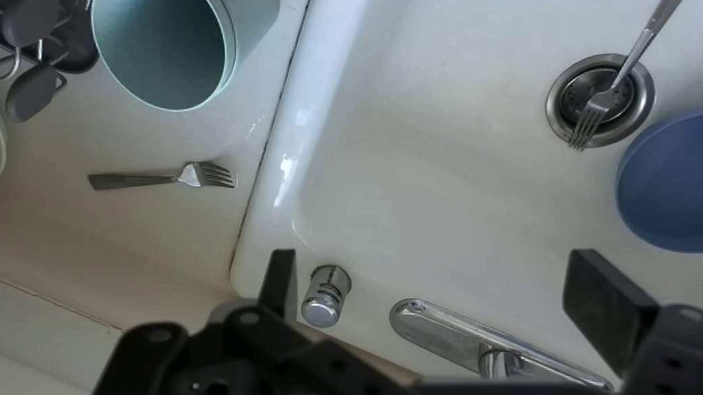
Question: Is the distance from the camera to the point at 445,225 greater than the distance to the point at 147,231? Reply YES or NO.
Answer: YES

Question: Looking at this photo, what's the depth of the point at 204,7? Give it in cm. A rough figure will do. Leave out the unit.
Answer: 39

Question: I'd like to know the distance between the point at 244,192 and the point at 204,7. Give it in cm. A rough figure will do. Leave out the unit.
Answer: 20

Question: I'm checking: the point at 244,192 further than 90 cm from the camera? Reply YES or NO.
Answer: NO

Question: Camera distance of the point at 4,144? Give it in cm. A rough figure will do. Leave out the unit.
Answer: 52

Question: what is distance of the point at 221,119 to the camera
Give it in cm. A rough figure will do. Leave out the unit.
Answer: 49

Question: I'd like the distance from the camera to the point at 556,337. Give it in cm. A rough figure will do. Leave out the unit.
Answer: 54

